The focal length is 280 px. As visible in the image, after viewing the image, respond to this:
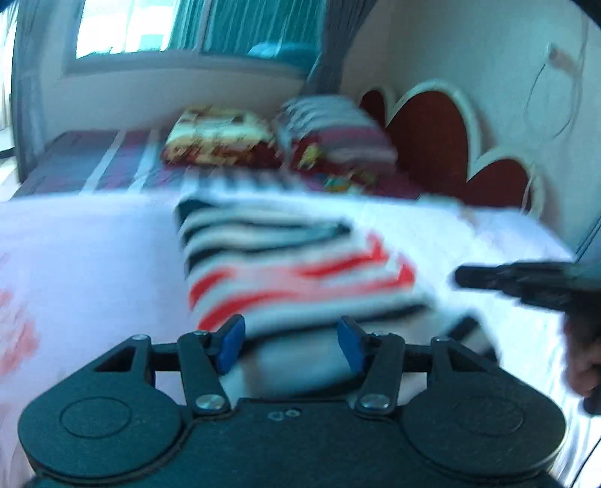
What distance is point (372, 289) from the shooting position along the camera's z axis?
0.718 ft

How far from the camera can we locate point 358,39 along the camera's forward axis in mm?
1377

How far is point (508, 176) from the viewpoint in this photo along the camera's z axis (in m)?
0.876

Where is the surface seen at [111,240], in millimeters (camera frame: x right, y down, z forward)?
(-191, -15, 246)

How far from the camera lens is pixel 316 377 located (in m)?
0.148

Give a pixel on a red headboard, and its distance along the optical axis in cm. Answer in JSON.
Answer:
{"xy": [432, 135], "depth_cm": 121.6}

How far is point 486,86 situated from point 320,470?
1.531 meters

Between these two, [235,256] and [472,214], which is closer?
[235,256]

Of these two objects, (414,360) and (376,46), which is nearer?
(414,360)

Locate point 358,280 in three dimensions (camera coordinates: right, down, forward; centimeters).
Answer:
(5.4, 2.1, 23.2)

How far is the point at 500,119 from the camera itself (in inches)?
35.37

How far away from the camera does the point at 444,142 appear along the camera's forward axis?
1.156m

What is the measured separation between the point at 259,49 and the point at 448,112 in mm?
1248

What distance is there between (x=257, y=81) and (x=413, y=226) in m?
1.471

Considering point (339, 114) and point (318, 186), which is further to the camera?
point (339, 114)

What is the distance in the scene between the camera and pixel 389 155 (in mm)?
1230

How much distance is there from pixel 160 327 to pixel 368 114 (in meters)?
1.837

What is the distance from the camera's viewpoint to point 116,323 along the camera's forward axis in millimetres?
182
